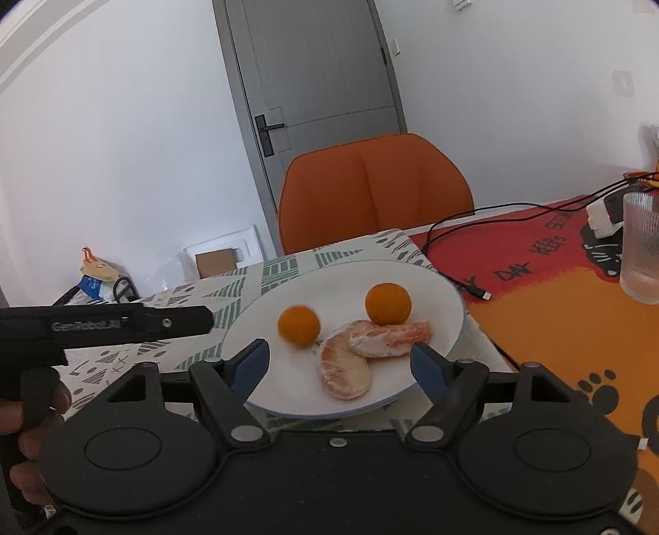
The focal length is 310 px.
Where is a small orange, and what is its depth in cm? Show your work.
Location: (387, 303)
Edges: (365, 305), (411, 302)
Span in pixels = √((411 − 365)² + (305 − 302)²) = 46 px
Real span ≈ 4.0 cm
Distance = focal length × real span ÷ span in pixels = 310 × 4.0 ÷ 46 = 27.0 cm
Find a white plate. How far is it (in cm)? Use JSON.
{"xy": [291, 391], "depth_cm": 22.3}
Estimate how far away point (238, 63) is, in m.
1.31
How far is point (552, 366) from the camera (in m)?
0.19
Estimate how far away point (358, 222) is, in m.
0.75
